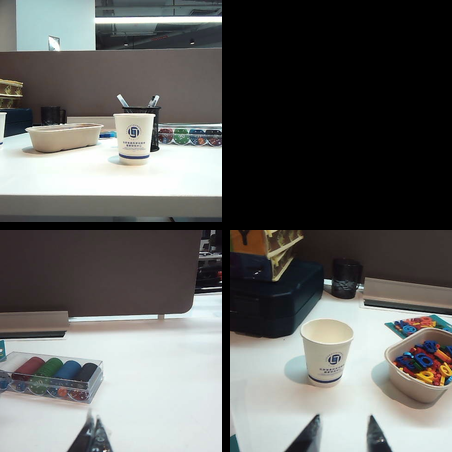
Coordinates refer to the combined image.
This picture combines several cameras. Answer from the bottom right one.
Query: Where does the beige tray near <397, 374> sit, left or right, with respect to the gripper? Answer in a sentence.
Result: From the hand's current position, the beige tray near <397, 374> is to the right.
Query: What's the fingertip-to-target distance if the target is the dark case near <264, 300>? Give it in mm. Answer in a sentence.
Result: Right now, the dark case near <264, 300> is 351 millimeters from the gripper tips.
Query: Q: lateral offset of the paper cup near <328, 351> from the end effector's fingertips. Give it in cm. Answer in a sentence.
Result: The off-center distance of the paper cup near <328, 351> from the gripper centerline is 4 centimeters to the left.
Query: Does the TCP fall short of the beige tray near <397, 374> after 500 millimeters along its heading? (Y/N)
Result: N
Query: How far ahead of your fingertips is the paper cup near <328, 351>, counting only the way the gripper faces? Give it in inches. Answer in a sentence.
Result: Along where the gripper points, the separation between its tips and the paper cup near <328, 351> is 7 inches.
